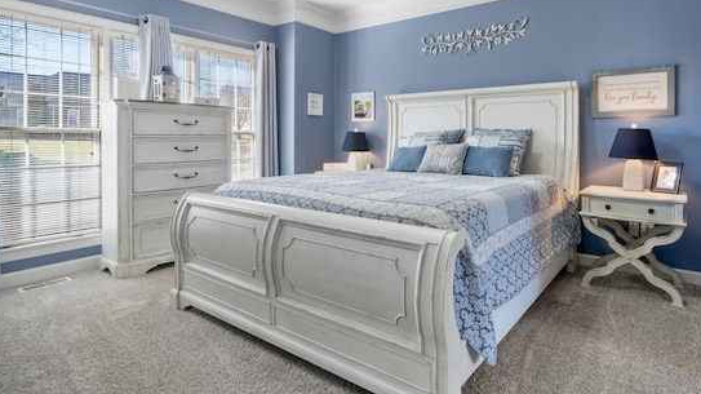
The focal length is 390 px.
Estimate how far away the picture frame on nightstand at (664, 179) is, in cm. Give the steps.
Endpoints: (652, 177), (681, 177)
Real size ~ 22.0 cm
Size in pixels = 681 - 652 = 29 px
Depth = focal length * real size / size in pixels = 390 * 22.0 / 29 = 295.9 cm
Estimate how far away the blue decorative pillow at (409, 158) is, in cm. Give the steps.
Endpoints: (387, 169), (426, 146)
Real size ~ 42.0 cm
Size in pixels = sqrt((426 - 387)**2 + (169 - 146)**2) = 45 px
Depth = focal length * real size / size in pixels = 390 * 42.0 / 45 = 364.0 cm
